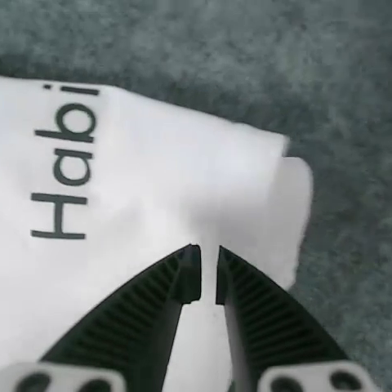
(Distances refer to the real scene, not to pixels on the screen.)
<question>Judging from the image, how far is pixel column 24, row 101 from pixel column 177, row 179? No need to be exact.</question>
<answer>roughly 6 centimetres</answer>
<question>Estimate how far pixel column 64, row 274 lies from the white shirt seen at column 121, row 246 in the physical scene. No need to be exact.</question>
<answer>roughly 3 centimetres</answer>
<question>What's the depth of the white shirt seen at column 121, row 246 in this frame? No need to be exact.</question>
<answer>roughly 15 centimetres</answer>
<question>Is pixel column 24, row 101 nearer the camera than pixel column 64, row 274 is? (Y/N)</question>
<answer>Y</answer>
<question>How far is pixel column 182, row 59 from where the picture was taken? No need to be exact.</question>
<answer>roughly 14 centimetres</answer>
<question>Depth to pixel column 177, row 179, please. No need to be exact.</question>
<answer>roughly 15 centimetres</answer>
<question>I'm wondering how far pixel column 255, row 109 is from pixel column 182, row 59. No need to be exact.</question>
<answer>roughly 3 centimetres</answer>
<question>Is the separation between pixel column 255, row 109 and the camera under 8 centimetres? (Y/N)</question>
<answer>N</answer>
